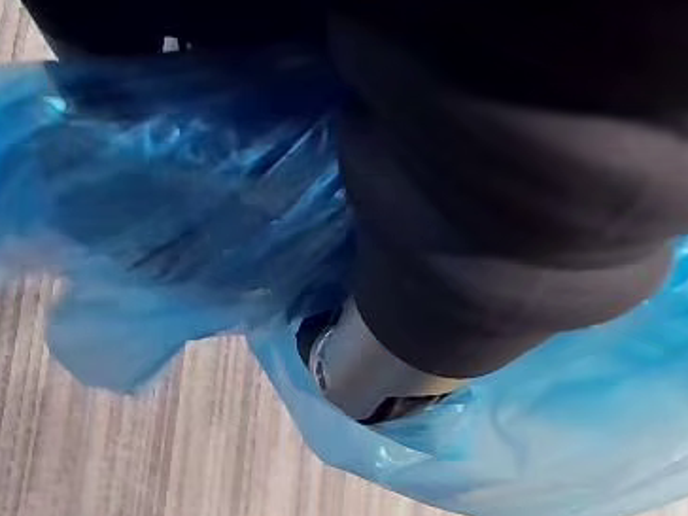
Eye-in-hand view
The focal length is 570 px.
**How far does the camera sit from the surface at <148, 403> in cm?**
Around 62.4 cm

**dist the surface at <356, 367> to the surface at <148, 403> in cm?**
Around 57.6 cm

**What depth would a depth sensor at the camera report for the surface at <479, 252> in cm?**
Around 6.3 cm

**Distance from camera to the surface at <583, 307>: does it exceed 10 cm? Write 1 for yes and 0 for no.**
0

**what depth is the surface at <78, 50> at
Use cm.**
Around 9.8 cm

